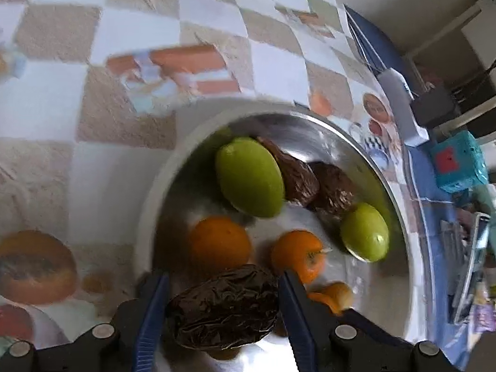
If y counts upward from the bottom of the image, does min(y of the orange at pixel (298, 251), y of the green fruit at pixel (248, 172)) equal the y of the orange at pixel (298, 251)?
Yes

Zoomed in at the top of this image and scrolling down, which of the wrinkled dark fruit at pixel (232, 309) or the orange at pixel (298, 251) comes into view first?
The orange

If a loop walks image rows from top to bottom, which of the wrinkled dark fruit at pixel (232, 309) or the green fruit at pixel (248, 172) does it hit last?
The wrinkled dark fruit

